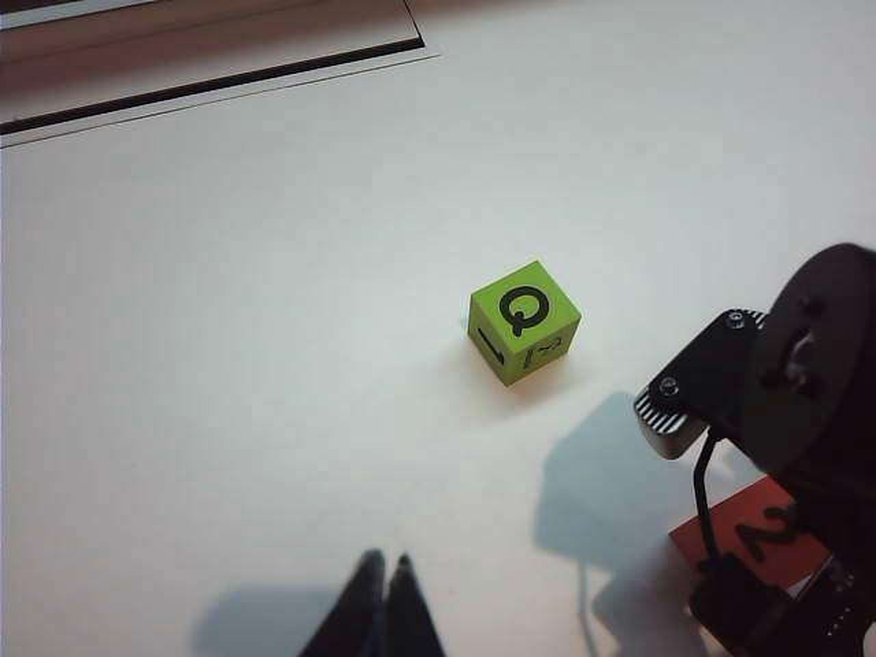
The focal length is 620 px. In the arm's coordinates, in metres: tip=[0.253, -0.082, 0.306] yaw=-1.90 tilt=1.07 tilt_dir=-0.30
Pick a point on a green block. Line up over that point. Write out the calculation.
Green block: pixel (524, 320)
Going straight down, the gripper lands: below the image
Error right in the image ≈ 0.046 m
Error up in the image ≈ 0.196 m
Image right, in the arm's axes = (cos(yaw), sin(yaw)) = (cos(-1.90), sin(-1.90)) = (-0.323, -0.946)
Image up, in the arm's axes = (-sin(yaw), cos(yaw)) = (0.946, -0.323)
Move = error right × image right + error up × image up = 0.046 × (-0.323, -0.946) + 0.196 × (0.946, -0.323) = (0.171, -0.107) m
Target = tip + move = (0.253, -0.082) + (0.171, -0.107) = (0.424, -0.189) m
Distance to move = √(0.171² + (-0.107)²) = 0.202 m
Already lined up (within 0.02 m)? 0.202 ≥ 0.02, so no
